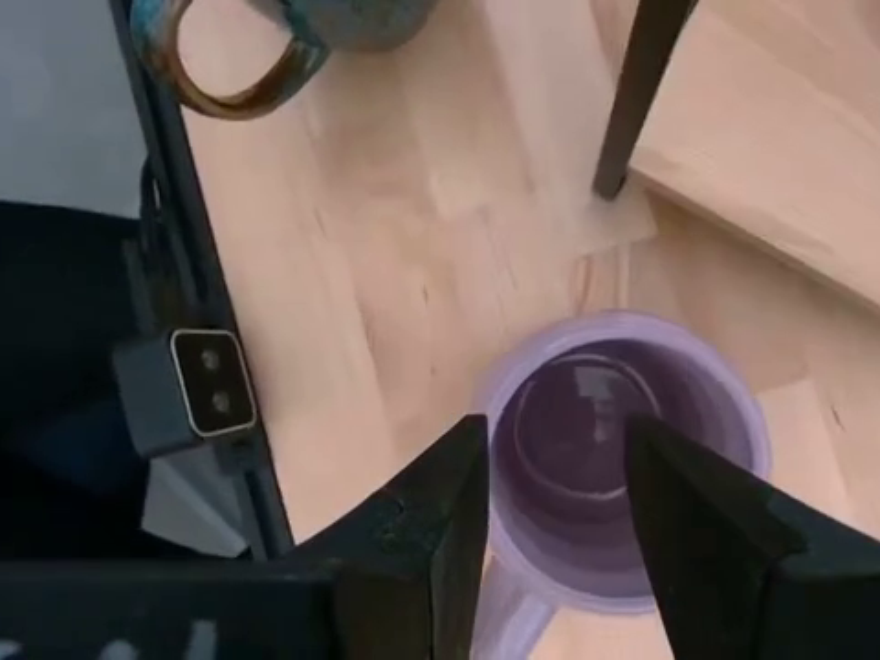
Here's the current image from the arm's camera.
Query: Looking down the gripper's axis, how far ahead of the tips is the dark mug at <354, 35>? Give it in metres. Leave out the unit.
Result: 0.163
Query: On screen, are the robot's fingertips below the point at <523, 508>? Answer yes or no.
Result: no
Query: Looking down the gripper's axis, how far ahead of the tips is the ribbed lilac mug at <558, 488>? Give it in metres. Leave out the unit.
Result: 0.125
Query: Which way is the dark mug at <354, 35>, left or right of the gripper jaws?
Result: left
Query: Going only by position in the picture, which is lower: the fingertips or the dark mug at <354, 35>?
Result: the fingertips
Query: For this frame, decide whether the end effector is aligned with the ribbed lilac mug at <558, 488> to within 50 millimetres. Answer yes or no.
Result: no
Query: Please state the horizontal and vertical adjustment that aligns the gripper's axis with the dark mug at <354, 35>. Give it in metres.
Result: 0.071 to the left; 0.084 up
